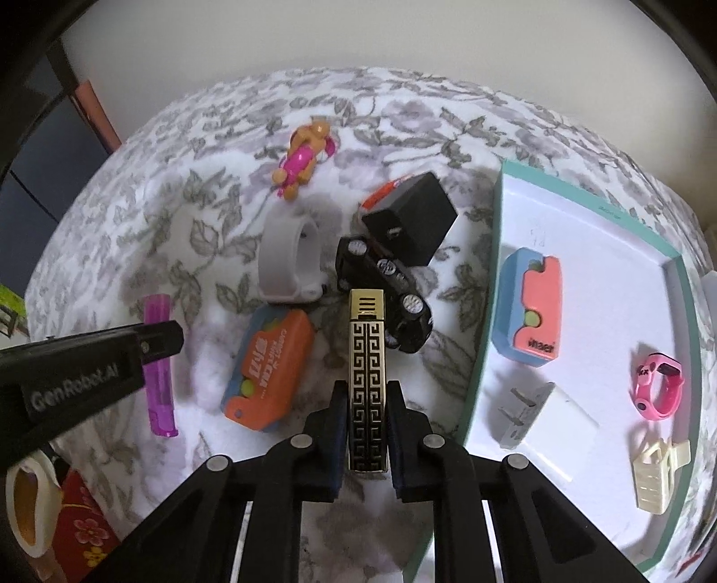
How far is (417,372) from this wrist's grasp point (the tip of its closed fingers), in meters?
0.035

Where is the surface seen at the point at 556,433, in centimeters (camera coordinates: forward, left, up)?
(10.1, -9.4, -5.7)

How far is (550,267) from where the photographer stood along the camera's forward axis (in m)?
0.141

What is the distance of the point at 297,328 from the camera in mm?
142

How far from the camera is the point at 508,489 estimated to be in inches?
2.24

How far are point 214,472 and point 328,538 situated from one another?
98 millimetres

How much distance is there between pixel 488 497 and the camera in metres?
0.063

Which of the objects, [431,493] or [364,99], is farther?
[364,99]

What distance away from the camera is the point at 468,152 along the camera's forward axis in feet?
0.709

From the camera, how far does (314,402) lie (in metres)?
0.147

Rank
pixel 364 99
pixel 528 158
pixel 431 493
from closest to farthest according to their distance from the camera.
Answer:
pixel 431 493 → pixel 528 158 → pixel 364 99

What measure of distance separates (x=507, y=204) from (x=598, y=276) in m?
0.096

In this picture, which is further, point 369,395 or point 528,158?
point 528,158

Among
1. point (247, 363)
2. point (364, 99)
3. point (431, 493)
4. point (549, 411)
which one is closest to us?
point (431, 493)

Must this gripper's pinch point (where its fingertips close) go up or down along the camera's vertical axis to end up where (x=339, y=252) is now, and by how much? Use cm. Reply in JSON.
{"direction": "up", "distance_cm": 7.2}

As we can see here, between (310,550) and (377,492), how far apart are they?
5.6 centimetres

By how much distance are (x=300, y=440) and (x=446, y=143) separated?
271 mm

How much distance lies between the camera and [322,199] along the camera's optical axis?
20.3 cm

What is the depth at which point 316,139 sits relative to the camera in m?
0.194

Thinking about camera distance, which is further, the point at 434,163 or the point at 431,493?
the point at 434,163

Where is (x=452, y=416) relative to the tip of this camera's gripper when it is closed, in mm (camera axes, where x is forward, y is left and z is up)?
(8, -47, -18)

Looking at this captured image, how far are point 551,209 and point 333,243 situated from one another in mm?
186

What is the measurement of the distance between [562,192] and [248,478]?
270 millimetres

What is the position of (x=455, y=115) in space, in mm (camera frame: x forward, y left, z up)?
(244, -106, 232)

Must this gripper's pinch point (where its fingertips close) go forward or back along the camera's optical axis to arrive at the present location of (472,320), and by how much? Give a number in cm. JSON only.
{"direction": "forward", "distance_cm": 2.8}

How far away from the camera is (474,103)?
0.258m

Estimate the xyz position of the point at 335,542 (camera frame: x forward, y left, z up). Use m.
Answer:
(0.114, 0.016, -0.126)
